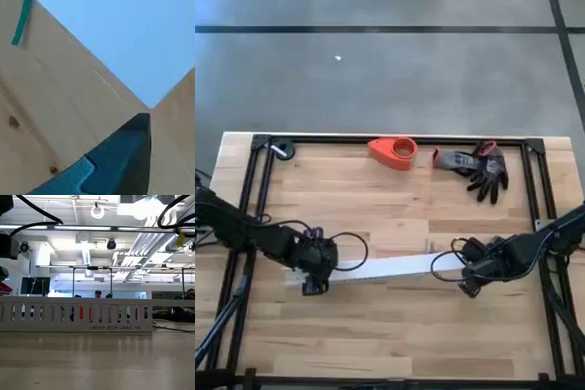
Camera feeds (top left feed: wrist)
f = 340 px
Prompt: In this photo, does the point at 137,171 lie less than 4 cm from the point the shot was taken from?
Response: No

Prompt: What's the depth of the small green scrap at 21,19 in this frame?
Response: 14.5 cm

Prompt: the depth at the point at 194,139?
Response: 13.3 cm

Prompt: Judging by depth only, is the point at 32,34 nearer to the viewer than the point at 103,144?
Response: No

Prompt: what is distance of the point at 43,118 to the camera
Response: 14.9 cm

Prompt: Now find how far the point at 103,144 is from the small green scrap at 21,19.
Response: 8.3 cm

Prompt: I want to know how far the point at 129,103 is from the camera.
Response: 13.8 cm

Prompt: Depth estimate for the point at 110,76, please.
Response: 13.9 cm

